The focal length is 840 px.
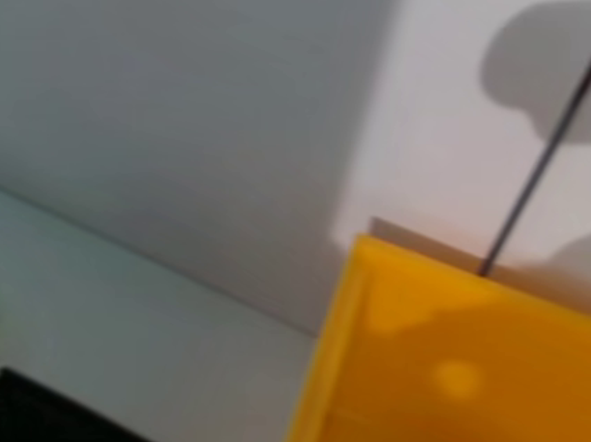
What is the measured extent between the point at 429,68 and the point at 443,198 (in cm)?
6.1

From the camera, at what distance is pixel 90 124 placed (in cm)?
39.8

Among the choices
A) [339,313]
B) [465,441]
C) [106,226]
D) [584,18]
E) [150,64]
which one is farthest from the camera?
[106,226]

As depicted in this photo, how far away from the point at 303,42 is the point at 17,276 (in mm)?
214

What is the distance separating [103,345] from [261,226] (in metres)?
0.103

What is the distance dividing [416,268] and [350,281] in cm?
2.9

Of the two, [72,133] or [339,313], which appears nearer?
[339,313]

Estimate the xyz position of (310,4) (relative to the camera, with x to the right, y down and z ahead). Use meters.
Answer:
(0.005, -0.078, 0.305)

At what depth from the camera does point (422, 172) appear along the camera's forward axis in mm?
337

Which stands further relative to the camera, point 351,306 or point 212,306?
point 212,306

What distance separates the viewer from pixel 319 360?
29.2cm

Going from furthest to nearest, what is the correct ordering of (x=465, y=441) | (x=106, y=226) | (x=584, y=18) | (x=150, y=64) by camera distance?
(x=106, y=226), (x=465, y=441), (x=150, y=64), (x=584, y=18)

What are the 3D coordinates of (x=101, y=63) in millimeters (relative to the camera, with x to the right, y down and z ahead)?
(-85, -70, 367)

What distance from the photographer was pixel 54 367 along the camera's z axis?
40.5 centimetres

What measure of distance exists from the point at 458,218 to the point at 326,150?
6.0 cm

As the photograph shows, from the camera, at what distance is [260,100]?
13.58 inches

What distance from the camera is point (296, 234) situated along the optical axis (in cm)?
39.3

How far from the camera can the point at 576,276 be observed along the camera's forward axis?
344mm

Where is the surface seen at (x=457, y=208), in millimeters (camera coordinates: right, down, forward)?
(65, -5, 343)

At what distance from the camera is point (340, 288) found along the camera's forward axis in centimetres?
31.6

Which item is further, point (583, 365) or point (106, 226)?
point (106, 226)

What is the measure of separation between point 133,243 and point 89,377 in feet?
0.267

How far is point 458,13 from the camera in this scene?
28.5cm
